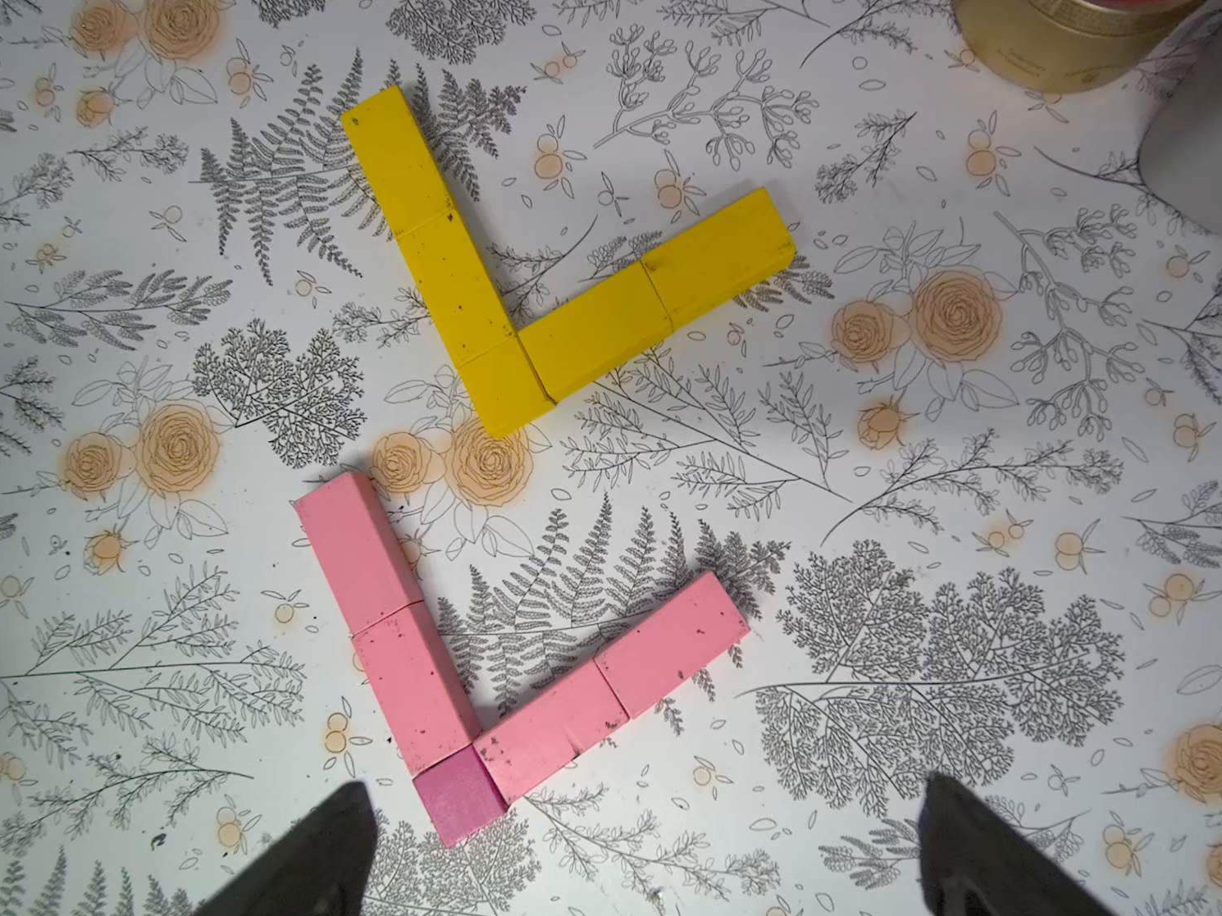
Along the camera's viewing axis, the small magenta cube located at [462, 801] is 9.1 inches out.
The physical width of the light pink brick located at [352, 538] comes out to 1.3 inches.
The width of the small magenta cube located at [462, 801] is 1.2 inches.
